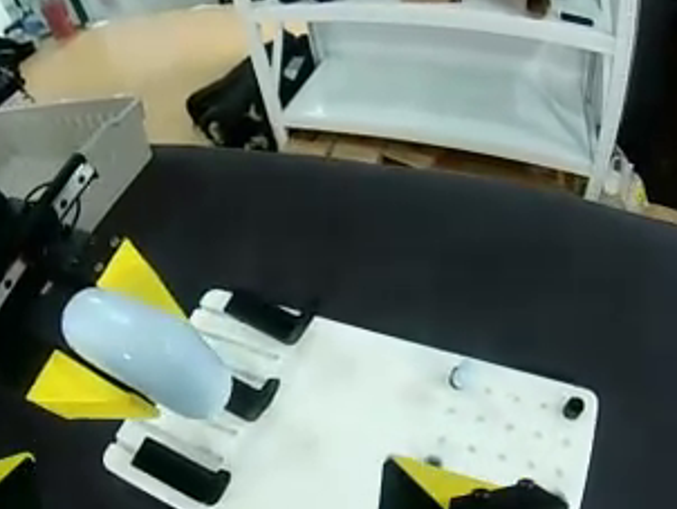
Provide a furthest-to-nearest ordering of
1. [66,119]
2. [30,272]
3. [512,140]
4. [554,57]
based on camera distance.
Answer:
[554,57] > [512,140] > [66,119] > [30,272]

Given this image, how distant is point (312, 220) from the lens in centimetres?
40.9

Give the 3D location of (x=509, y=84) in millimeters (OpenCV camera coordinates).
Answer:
(689, -653, 1673)

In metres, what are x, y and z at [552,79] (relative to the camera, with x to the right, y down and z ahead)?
(0.885, -0.693, 1.670)

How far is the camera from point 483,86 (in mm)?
1674

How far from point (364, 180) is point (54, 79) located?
3412mm

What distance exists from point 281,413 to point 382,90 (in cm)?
160.7

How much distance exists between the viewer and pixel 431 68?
5.864ft

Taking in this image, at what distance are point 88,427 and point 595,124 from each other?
1737mm

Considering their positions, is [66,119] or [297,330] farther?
[66,119]

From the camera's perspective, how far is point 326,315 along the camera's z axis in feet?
1.117

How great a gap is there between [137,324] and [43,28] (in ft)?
16.412

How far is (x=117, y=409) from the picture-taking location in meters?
0.133

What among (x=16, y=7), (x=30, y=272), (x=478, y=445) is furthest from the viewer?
(x=16, y=7)

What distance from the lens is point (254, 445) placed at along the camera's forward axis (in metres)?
0.272

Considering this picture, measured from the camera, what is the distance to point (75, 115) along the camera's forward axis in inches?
20.13

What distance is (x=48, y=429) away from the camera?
28.6 centimetres

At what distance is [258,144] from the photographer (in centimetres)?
175.2

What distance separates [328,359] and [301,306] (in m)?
0.054

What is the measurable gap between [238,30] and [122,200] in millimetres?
2766

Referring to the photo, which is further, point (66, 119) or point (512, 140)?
point (512, 140)

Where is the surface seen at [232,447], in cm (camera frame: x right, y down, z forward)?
(-6.3, 11.9, 27.1)
